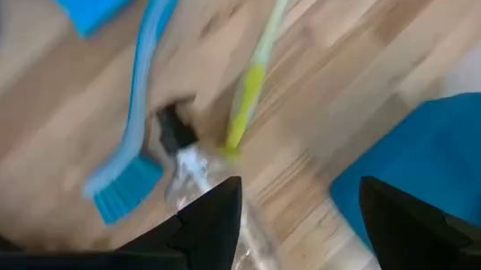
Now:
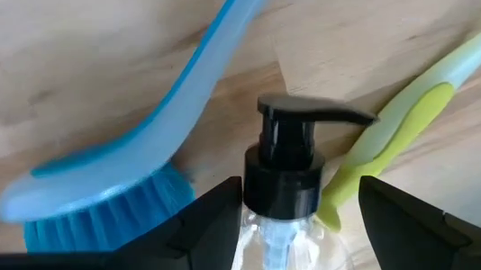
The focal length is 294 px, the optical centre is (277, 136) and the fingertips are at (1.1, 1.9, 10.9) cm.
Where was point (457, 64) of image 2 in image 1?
[259, 52]
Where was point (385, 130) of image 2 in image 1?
[241, 99]
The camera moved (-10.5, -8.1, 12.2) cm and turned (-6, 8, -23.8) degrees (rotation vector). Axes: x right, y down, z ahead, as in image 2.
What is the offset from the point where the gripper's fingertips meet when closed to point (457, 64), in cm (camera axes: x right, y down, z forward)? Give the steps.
Match in image 1: (259, 52)
Lens distortion: small
With the camera's turn undone = (259, 52) rotated by (6, -8, 23.8) degrees = (261, 9)
Shift in x = 261 - 457 = -196 px
Pixels from centre = 261 - 277 = -16 px
Depth = (focal length · move right - pixels from centre · move ahead) / shift = (294 · (-10.5) - (-16) · 12.2) / (-196) = (-3087 - (-195.2)) / (-196) = -2891.8 / (-196) = 14.8 cm
Right of the camera = (x - centre x) · depth / focal length = (457 - 277) · 14.8 / 294 = 9.1 cm
Down from the camera = (y - centre y) · depth / focal length = (64 - 136) · 14.8 / 294 = -3.6 cm
From the fingertips = (right, down, depth) - fingertips = (9.1, -3.6, 14.8) - (1.1, 1.9, 10.9) = (8.0, -5.5, 3.9) cm
Would closing now pinch that exact spot? no
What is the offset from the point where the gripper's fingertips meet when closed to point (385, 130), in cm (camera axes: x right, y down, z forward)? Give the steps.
Match in image 1: (241, 99)
Lens distortion: small
With the camera's turn undone = (241, 99) rotated by (6, -8, 23.8) degrees = (224, 46)
Shift in x = 224 - 385 = -161 px
Pixels from centre = 224 - 277 = -53 px
Depth = (focal length · move right - pixels from centre · move ahead) / shift = (294 · (-10.5) - (-53) · 12.2) / (-161) = (-3087 - (-646.6)) / (-161) = -2440.4 / (-161) = 15.2 cm
Right of the camera = (x - centre x) · depth / focal length = (385 - 277) · 15.2 / 294 = 5.6 cm
Down from the camera = (y - centre y) · depth / focal length = (130 - 136) · 15.2 / 294 = -0.3 cm
From the fingertips = (right, down, depth) - fingertips = (5.6, -0.3, 15.2) - (1.1, 1.9, 10.9) = (4.5, -2.2, 4.3) cm
Would closing now pinch that exact spot? no
